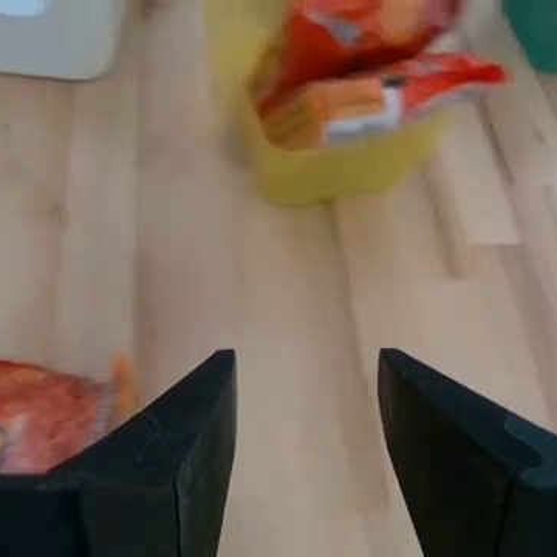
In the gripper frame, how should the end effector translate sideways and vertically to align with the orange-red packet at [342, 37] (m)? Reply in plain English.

In the gripper's own frame, pointing the fingers straight at the orange-red packet at [342, 37] calls for a shift of 0.030 metres right and 0.083 metres up.

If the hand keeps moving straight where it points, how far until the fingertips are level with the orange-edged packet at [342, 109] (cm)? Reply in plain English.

The along-axis distance from the fingertips to the orange-edged packet at [342, 109] works out to 17.1 centimetres.

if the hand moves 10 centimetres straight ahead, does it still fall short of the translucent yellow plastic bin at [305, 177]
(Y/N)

Y

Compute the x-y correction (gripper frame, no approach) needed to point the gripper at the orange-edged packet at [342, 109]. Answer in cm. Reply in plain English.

The alignment correction needed for the orange-edged packet at [342, 109] in the gripper's own frame is 2.8 centimetres right and 4.8 centimetres up.

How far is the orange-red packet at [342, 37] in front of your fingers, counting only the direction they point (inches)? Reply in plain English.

In the pointing direction, the distance still to close between the jaws and the orange-red packet at [342, 37] is 7.8 inches.

